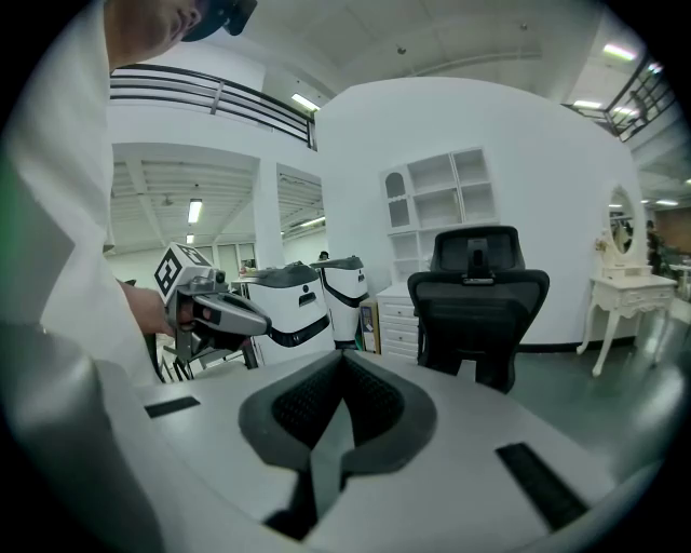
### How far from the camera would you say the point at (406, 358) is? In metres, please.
1.23

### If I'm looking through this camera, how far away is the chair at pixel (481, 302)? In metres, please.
0.47

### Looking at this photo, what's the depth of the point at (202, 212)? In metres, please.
2.89

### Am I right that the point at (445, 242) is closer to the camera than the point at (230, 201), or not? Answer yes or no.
Yes

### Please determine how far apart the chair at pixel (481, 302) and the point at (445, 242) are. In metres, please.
0.26

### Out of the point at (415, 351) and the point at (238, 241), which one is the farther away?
point at (238, 241)

